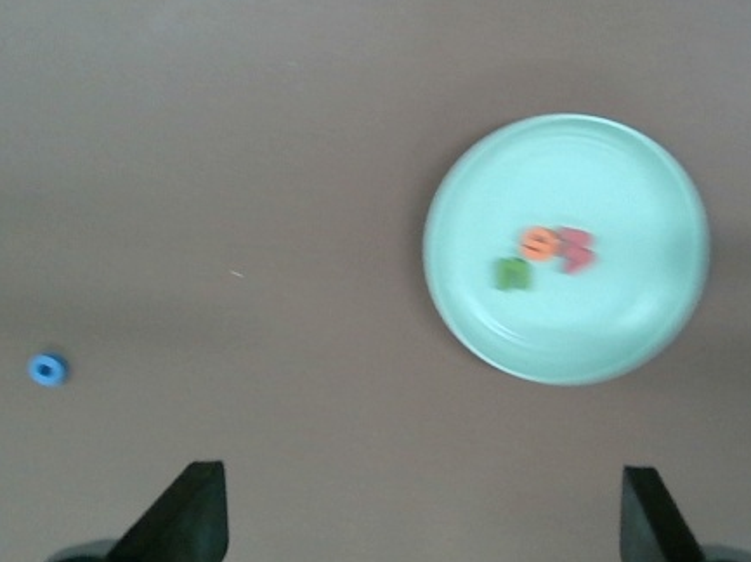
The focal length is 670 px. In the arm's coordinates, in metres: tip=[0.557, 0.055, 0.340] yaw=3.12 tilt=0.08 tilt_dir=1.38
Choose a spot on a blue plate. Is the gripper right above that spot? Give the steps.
Blue plate: pixel (568, 233)
Spot straight below the gripper: (461, 228)
Offset right in the picture ≈ 0.079 m
Offset up in the picture ≈ -0.004 m
Picture right, in the arm's axes = (cos(yaw), sin(yaw)) = (cos(3.12), sin(3.12)) = (-1.000, 0.022)
Picture up, in the arm's axes = (-sin(yaw), cos(yaw)) = (-0.022, -1.000)
Move = offset right × picture right + offset up × picture up = 0.079 × (-1.000, 0.022) + (-0.004) × (-0.022, -1.000) = (-0.079, 0.006) m
Target = tip + move = (0.557, 0.055) + (-0.079, 0.006) = (0.478, 0.061) m
Distance to move = √((-0.079)² + 0.006²) = 0.079 m
Lined up (within 0.02 m)? 0.079 ≥ 0.02, so no
